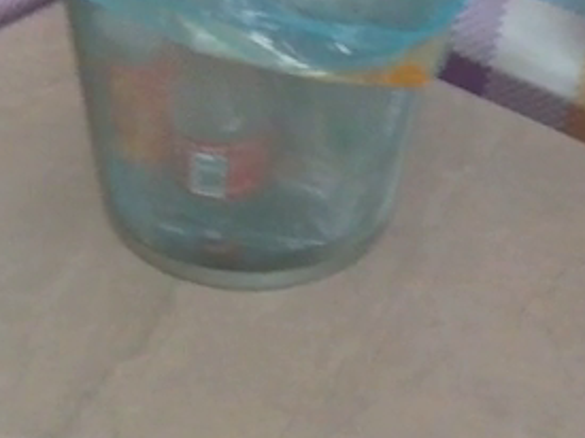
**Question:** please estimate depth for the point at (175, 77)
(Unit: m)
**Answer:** Its depth is about 0.463 meters.

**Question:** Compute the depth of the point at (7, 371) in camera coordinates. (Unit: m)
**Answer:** I'd estimate 0.509 meters.

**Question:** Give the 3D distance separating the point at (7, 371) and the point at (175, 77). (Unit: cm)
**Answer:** My estimate is 19.8 centimeters.

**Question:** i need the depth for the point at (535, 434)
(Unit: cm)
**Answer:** The camera is 48.7 centimeters from the point at (535, 434).

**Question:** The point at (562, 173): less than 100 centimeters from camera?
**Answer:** yes

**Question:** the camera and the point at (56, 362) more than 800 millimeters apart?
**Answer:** no

